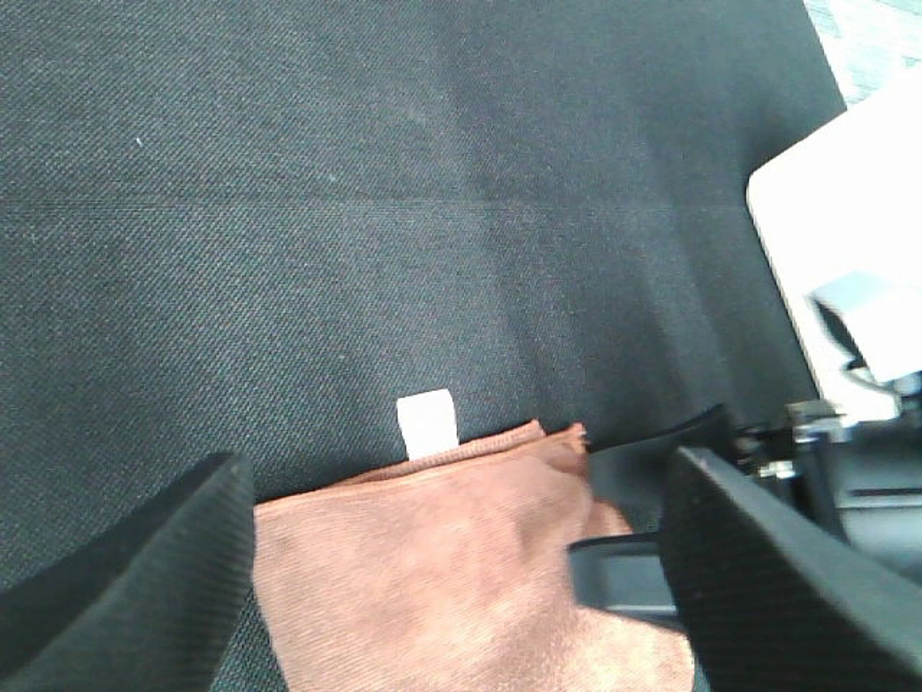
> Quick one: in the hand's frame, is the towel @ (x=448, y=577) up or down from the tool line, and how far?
13.8 centimetres down
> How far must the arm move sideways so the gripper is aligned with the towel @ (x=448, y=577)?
0.2 centimetres to the left
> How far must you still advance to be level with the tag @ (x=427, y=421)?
17.9 centimetres
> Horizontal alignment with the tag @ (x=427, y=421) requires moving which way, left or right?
Left
